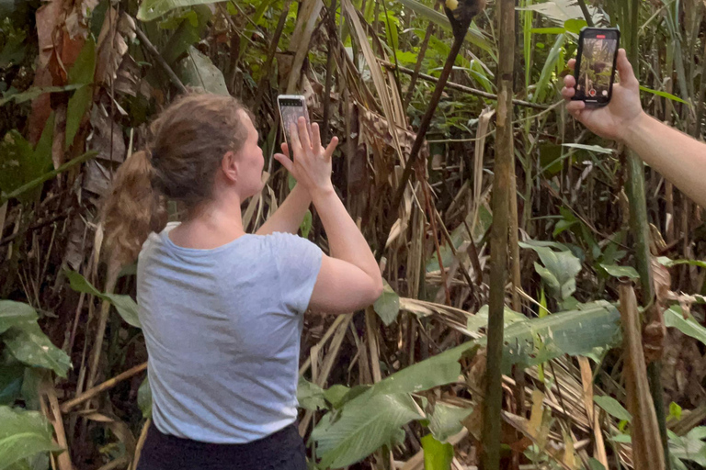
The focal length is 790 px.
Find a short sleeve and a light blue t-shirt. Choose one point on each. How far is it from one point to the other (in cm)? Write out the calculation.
Short sleeve: at (296, 269), depth ~ 163.2 cm
Light blue t-shirt: at (225, 333), depth ~ 163.4 cm
Gap across the image ~ 19.8 cm
Depth gap = 163.4 - 163.2 = 0.2 cm
Straight-line distance = sqrt(gap across the image**2 + depth gap**2) = sqrt(19.8**2 + 0.2**2) = 19.8 cm
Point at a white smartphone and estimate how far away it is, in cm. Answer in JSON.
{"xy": [291, 112], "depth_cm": 181.6}
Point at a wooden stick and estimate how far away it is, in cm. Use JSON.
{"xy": [102, 387], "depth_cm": 221.0}
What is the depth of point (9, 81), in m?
2.66
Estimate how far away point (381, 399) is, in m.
1.75
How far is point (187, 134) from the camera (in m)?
1.66
